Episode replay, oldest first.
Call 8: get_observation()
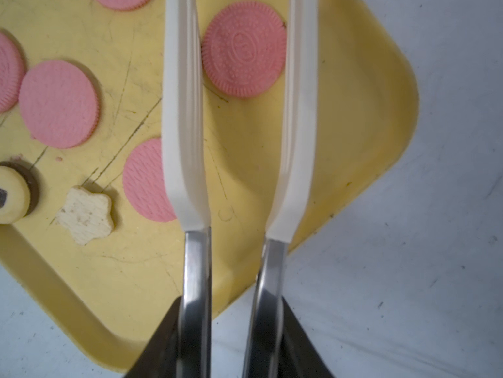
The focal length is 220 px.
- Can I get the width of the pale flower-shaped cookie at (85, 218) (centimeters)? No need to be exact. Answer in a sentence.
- Edge to edge, the pale flower-shaped cookie at (85, 218) spans 3 cm.
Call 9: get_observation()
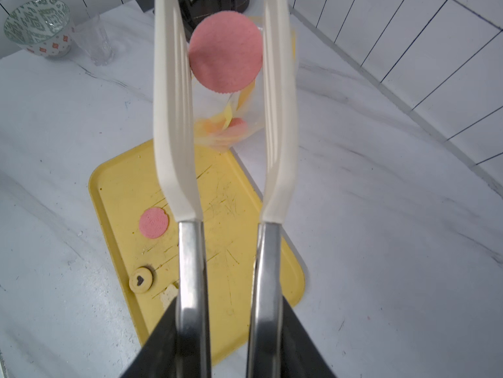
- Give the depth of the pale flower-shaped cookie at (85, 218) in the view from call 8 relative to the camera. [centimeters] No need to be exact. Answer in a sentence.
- Looking through the camera, the pale flower-shaped cookie at (85, 218) in the view from call 8 is about 12 cm away.
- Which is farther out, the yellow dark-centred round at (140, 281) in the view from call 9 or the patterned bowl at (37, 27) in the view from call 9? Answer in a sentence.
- Between the patterned bowl at (37, 27) in the view from call 9 and the yellow dark-centred round at (140, 281) in the view from call 9, the one that lies farther from the camera is the patterned bowl.
